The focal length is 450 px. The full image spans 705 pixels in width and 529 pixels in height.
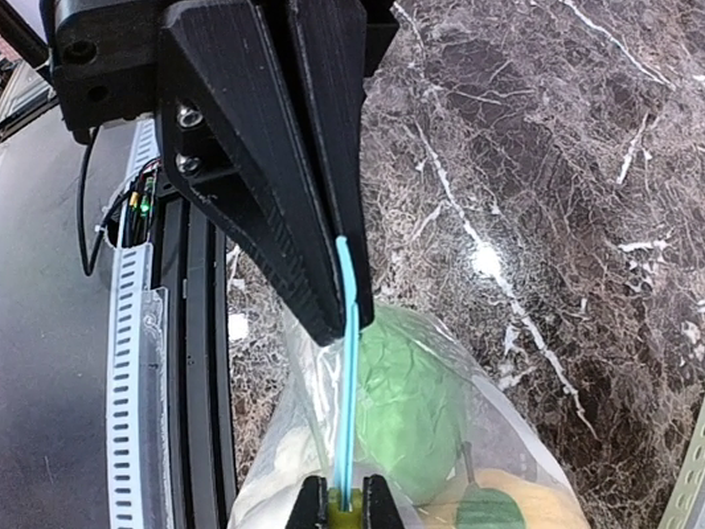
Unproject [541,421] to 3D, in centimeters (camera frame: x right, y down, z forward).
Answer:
(11.8, 9.7, 25.4)

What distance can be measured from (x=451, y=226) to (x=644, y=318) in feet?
0.502

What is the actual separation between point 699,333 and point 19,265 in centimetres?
68.2

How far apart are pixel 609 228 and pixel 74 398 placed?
1.541 ft

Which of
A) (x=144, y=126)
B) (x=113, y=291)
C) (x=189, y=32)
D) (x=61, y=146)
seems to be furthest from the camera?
(x=61, y=146)

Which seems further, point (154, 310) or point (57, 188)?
point (57, 188)

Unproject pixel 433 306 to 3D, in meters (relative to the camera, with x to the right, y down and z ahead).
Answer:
(0.055, 0.028, 0.304)

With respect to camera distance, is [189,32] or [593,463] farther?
[593,463]

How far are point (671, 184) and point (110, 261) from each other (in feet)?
1.653

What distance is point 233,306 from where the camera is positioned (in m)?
0.347

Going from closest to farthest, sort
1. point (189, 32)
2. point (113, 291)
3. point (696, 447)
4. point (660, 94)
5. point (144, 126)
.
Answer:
point (189, 32)
point (696, 447)
point (660, 94)
point (113, 291)
point (144, 126)

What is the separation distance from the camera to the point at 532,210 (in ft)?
1.025

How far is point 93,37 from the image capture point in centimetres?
7.9

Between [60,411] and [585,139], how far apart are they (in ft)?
1.713

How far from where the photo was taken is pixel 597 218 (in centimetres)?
29.6

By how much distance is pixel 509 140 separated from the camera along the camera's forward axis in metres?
0.341

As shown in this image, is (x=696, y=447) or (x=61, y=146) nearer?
(x=696, y=447)

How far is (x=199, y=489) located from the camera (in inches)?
11.47

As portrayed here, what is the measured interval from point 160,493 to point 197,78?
324mm

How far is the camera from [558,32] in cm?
37.6

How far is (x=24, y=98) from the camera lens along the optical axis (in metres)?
0.650

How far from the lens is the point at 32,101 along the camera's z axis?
0.632m

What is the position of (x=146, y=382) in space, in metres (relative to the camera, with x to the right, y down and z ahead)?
(-0.170, 0.098, 0.339)
